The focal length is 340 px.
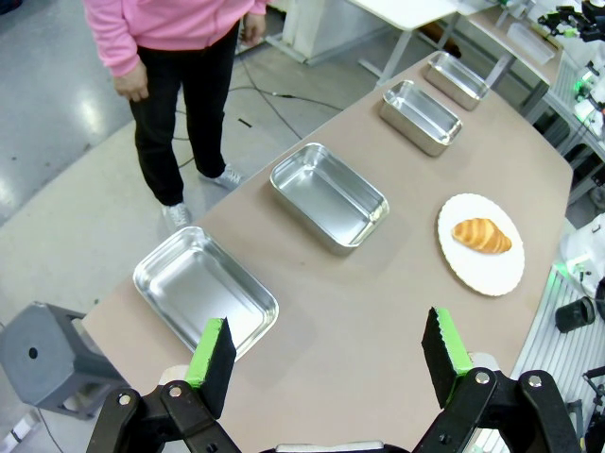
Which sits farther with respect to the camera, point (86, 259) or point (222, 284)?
point (86, 259)

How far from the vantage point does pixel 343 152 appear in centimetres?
66.4

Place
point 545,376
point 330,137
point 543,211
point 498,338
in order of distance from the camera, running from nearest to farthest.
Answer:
point 545,376 < point 498,338 < point 330,137 < point 543,211

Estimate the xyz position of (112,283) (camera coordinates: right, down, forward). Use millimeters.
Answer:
(-816, 224, 1311)

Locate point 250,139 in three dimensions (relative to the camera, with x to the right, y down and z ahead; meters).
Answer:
(-0.273, -0.491, 1.762)

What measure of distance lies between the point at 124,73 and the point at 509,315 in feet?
3.154

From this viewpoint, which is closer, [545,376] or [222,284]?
[545,376]

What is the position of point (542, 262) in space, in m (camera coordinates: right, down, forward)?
(0.553, 0.072, 0.655)

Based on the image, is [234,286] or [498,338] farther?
[498,338]

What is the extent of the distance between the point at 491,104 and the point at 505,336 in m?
0.697

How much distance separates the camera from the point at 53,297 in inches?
47.99

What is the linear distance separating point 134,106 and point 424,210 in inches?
33.70

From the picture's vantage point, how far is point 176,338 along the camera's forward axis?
0.444m

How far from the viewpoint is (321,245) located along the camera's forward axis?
22.10 inches

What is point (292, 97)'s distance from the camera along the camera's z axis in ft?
6.412

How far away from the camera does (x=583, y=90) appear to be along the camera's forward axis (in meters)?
1.276

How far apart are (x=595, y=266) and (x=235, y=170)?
5.134 ft

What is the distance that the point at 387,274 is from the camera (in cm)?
56.3

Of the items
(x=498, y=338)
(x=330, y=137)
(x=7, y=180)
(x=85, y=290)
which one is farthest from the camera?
(x=7, y=180)

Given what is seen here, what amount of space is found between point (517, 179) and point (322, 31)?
1716 mm

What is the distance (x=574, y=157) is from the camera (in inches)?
73.94

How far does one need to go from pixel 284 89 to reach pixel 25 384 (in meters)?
1.970

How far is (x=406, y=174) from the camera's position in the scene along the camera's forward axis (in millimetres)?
674
